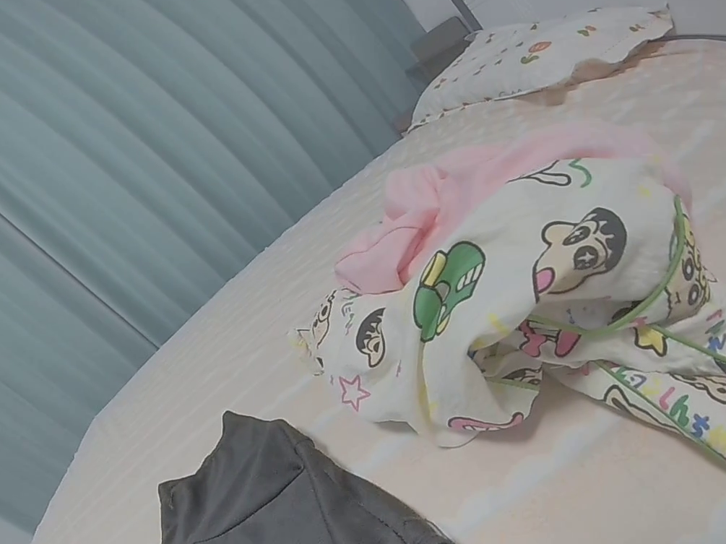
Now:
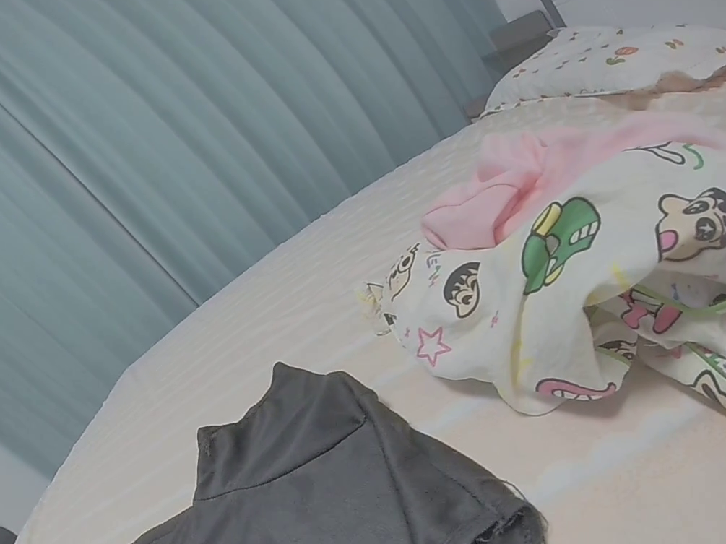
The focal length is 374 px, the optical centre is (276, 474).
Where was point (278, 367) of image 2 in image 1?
[227, 416]
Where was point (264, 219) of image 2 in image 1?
[211, 256]
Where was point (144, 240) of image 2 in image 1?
[98, 289]
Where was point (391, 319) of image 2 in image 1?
[322, 362]
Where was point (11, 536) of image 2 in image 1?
out of view
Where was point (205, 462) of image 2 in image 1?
[168, 517]
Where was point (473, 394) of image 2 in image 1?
[398, 431]
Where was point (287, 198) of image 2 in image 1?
[232, 233]
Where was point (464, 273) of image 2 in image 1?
[373, 321]
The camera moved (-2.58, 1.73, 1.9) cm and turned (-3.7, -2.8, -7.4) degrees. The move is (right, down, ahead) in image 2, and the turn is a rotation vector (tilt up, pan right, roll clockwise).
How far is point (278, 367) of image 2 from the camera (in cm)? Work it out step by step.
Same point in image 1: (227, 416)
Lens distortion: small
Corrected for the turn = (227, 416) rotated by (3.7, 2.8, 7.4) degrees = (254, 387)
Shift in x = 254 − 278 = -24 px
Pixels from centre = 254 − 276 = -22 px
Depth = (focal length × move right − pixels from centre × move ahead) ÷ shift = (374 × (-2.58) − (-22) × 1.9) ÷ (-24) = (-964.92 − (-41.8)) ÷ (-24) = -923.12 ÷ (-24) = 38.5 cm
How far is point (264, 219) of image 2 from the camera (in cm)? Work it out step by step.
Same point in image 1: (211, 256)
Lens distortion: too large to triangulate
Depth by eye ≈ 127.9 cm
